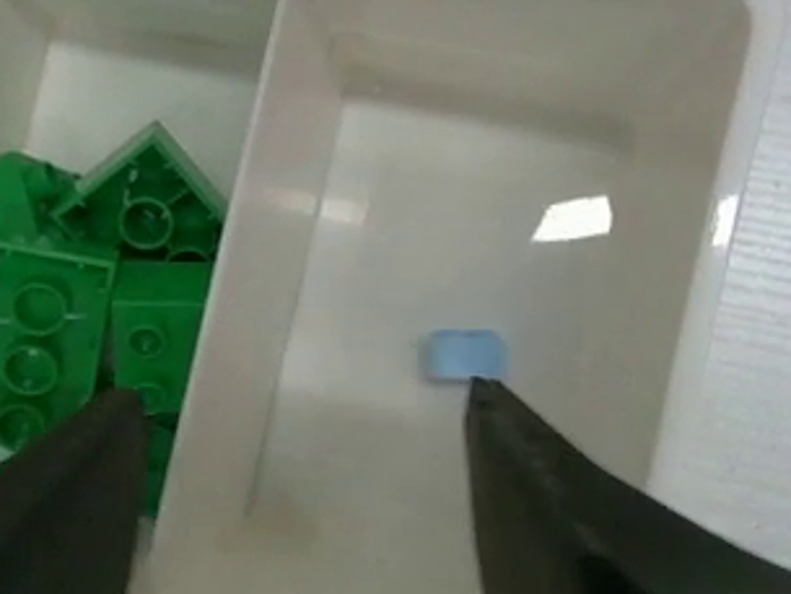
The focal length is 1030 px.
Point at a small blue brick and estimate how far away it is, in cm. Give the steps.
Location: (452, 356)
Opposite edges: (424, 356), (507, 356)
Span in pixels = 507 - 424 = 83 px
Real span ~ 2.0 cm
Distance = focal length * real span / span in pixels = 1030 * 2.0 / 83 = 24.8 cm
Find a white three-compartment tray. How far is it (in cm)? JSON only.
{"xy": [470, 112], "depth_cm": 25.7}
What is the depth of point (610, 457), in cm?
19.2
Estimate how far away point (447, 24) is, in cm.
21.3
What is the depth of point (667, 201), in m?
0.19
